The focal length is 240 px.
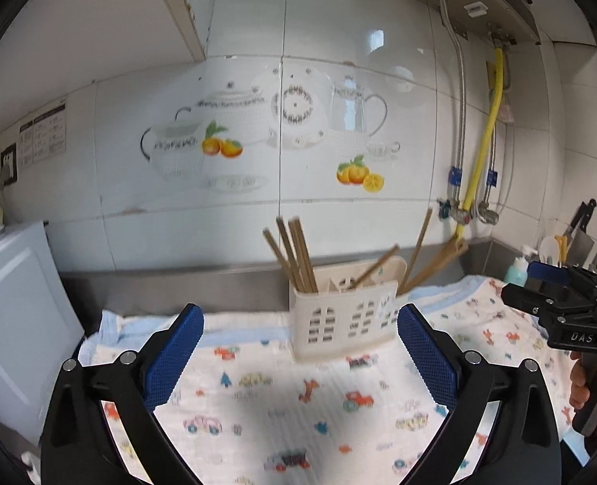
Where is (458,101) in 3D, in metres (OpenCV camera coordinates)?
(0.372, -0.325, 0.400)

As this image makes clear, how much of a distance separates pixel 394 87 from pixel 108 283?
663mm

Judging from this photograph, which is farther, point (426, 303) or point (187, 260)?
point (426, 303)

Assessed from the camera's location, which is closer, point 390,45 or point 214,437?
point 214,437

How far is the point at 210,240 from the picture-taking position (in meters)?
0.401

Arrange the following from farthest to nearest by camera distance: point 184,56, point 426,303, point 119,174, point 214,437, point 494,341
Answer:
point 426,303, point 494,341, point 119,174, point 184,56, point 214,437

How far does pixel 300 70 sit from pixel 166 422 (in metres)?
0.566

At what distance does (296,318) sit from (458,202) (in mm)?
433

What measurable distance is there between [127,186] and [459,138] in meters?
0.653

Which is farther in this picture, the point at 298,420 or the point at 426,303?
the point at 426,303

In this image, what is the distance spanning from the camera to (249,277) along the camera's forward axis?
1.354ft

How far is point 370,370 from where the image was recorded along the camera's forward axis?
33.6 cm

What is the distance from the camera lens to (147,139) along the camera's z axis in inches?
12.10

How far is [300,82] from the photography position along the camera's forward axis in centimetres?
33.2

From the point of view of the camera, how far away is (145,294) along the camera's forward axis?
37.8cm

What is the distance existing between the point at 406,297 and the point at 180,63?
1.729ft

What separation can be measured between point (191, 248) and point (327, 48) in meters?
0.426

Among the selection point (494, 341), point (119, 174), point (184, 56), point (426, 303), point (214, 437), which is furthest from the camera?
point (426, 303)

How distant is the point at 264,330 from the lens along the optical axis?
16.48 inches

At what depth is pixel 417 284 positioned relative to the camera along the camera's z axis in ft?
1.147

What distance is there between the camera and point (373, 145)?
15.88 inches

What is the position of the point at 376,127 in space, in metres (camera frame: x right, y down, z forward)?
(0.142, -0.209, 0.390)

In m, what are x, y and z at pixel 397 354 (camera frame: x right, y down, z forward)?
(0.170, 0.196, 0.363)
